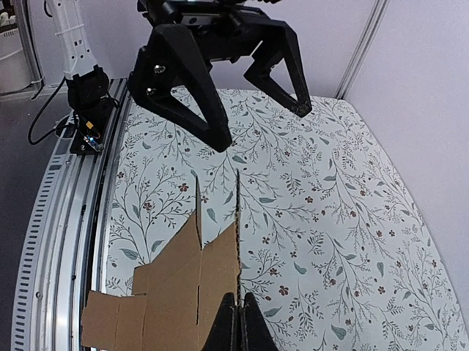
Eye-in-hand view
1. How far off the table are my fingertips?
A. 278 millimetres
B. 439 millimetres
A. 278 millimetres
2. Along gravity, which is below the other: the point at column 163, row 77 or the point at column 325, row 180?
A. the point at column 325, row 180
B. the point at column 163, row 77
A. the point at column 325, row 180
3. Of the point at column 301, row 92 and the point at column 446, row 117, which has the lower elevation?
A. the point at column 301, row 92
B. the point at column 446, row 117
B. the point at column 446, row 117
